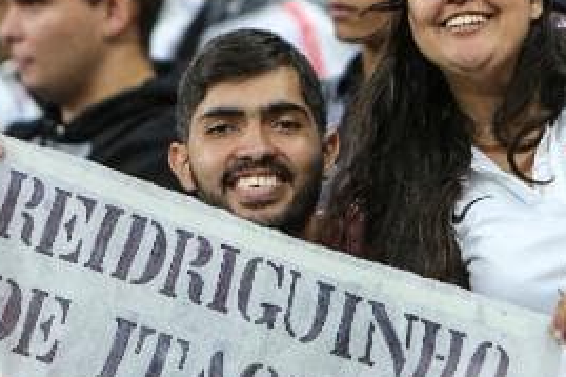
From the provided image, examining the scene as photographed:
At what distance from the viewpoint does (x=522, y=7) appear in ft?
35.7

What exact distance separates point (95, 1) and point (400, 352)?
5.06 meters

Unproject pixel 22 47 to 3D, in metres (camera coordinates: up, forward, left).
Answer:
(0.36, 14.84, 0.67)

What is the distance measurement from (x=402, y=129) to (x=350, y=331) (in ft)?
3.56

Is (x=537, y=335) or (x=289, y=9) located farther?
(x=289, y=9)

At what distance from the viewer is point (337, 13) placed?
46.7ft

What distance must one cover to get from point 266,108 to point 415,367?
1316 mm

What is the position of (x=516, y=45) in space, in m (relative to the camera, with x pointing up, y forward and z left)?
(0.27, 10.87, -0.44)

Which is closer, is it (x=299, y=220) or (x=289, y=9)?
(x=299, y=220)

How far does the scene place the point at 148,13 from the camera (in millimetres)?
14905

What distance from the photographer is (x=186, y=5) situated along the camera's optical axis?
1827 cm

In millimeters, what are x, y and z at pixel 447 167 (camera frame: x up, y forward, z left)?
(39, 10797, -305)

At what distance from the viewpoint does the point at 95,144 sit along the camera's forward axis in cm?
1414

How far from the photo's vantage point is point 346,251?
10.8 m

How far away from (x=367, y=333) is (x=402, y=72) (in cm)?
133

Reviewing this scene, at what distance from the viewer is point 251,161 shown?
35.8ft

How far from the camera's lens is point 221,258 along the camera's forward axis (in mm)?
10133

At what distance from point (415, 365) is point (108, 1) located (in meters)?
5.10

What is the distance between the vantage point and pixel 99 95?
579 inches

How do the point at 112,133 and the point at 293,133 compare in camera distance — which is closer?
the point at 293,133

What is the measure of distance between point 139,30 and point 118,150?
3.43 ft
